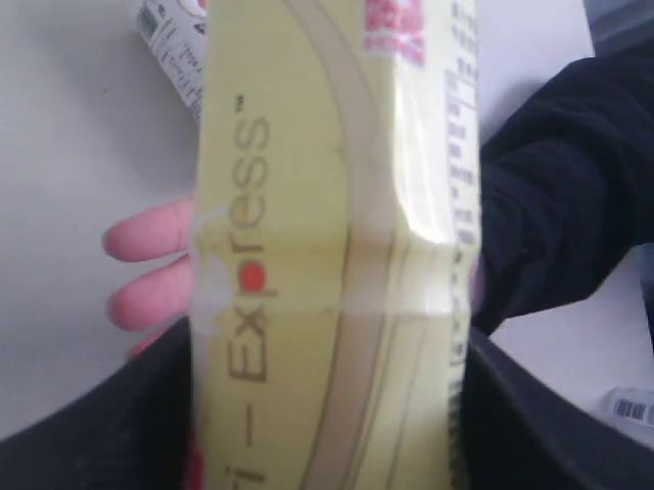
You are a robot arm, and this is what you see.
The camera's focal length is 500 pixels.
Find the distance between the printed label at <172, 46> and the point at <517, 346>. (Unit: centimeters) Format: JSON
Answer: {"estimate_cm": 36.2}
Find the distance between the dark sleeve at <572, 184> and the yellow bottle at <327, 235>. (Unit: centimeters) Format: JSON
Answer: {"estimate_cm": 34.0}
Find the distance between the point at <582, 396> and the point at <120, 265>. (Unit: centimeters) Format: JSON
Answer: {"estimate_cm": 42.7}
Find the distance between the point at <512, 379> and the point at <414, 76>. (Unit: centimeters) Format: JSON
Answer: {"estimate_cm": 5.6}
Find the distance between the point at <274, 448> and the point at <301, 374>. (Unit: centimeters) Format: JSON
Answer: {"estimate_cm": 1.3}
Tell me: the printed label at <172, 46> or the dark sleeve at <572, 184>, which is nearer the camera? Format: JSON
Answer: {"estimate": "printed label"}
